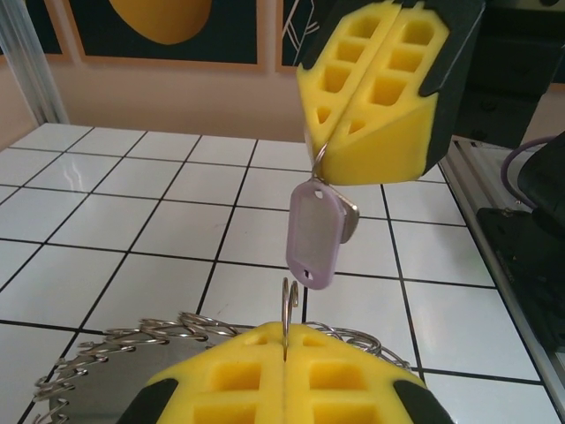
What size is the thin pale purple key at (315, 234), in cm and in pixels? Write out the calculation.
Physical size ≈ 3.9 cm
Endpoints: (311, 288), (320, 181)
Size in the image = √((320 − 311)² + (288 − 181)²) = 107 px
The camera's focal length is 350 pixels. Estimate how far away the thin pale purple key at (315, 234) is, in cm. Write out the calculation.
Distance = focal length × physical size / size in the image = 350 × 3.9 / 107 = 12.8 cm
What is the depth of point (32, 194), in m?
0.465
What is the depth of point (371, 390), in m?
0.061
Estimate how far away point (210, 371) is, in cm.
7.0
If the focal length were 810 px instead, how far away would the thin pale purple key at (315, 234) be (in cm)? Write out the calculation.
Distance = focal length × physical size / size in the image = 810 × 3.9 / 107 = 29.5 cm
